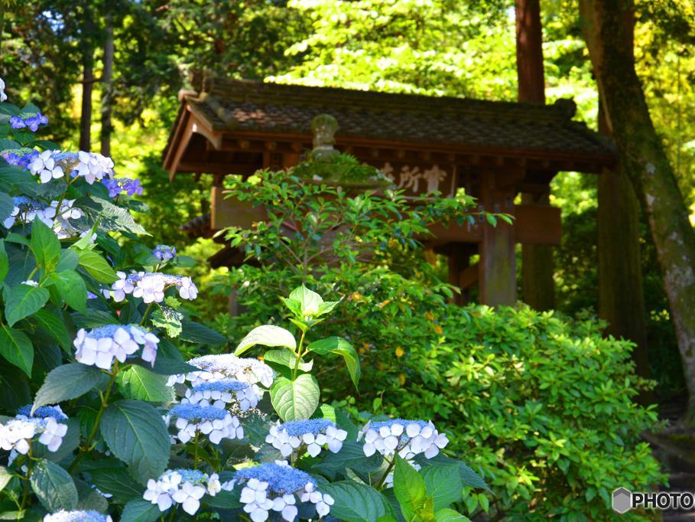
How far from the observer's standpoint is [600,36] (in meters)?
11.2

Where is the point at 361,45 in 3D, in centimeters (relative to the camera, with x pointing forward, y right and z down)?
(1819, 30, -471)

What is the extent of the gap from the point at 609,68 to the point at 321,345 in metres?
9.95

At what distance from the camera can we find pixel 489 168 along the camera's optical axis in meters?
11.2

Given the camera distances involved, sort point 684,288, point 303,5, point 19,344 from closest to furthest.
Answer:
point 19,344 → point 684,288 → point 303,5

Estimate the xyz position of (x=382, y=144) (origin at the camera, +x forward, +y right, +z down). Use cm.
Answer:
(1041, 44, -146)

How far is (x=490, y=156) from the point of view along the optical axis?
1078 cm

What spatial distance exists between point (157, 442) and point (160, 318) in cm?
50

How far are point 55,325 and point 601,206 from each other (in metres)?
13.1

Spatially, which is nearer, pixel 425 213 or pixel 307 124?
pixel 425 213

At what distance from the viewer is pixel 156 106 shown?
19884 millimetres

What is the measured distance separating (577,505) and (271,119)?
261 inches

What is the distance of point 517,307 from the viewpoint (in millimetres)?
9382

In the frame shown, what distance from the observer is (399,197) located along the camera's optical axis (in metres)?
5.61

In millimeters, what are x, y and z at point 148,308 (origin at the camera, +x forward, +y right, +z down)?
(2075, -495, 119)

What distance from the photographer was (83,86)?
58.3ft

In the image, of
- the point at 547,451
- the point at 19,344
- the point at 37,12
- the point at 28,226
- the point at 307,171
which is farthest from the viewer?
the point at 37,12

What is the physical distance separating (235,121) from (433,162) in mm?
2725

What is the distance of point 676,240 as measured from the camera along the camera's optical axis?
10.2 meters

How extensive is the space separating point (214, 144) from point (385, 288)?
5667 millimetres

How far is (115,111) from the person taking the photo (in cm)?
1933

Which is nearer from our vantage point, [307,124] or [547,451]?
[547,451]

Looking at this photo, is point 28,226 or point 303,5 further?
point 303,5
